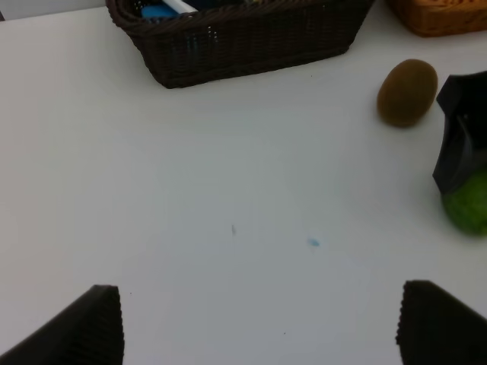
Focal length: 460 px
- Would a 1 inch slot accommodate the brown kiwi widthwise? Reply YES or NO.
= NO
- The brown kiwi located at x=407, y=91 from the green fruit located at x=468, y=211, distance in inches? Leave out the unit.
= 5.6
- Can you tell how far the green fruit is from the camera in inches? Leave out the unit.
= 15.0
